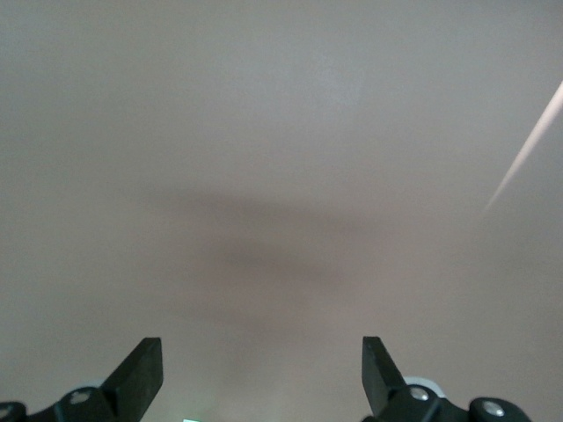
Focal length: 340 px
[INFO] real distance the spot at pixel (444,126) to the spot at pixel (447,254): 20.7 centimetres
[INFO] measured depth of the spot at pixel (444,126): 51.4 centimetres
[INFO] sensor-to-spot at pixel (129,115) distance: 52.5 centimetres
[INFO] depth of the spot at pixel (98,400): 10.4 centimetres
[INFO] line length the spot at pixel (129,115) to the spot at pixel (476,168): 54.4 centimetres
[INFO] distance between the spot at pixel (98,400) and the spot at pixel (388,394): 9.3 centimetres
